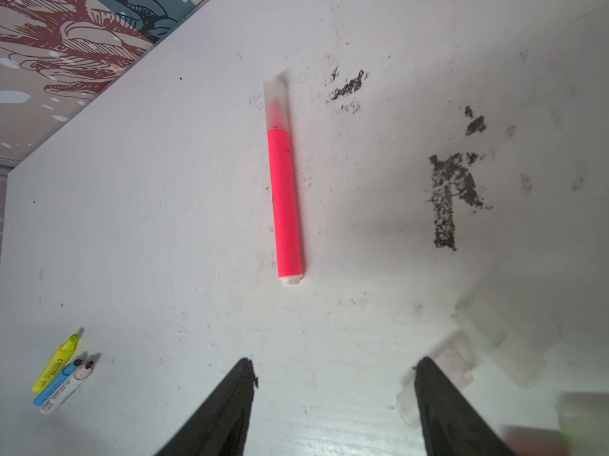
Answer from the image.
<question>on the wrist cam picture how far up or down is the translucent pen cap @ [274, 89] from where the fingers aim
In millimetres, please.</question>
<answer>86 mm up.</answer>
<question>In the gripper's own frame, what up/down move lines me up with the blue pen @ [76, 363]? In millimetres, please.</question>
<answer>181 mm down.</answer>
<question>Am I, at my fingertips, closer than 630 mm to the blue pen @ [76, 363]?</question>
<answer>Yes.</answer>
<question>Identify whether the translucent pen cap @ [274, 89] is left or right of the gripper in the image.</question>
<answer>Left.</answer>
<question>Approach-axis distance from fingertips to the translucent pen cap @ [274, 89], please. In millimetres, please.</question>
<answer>142 mm.</answer>
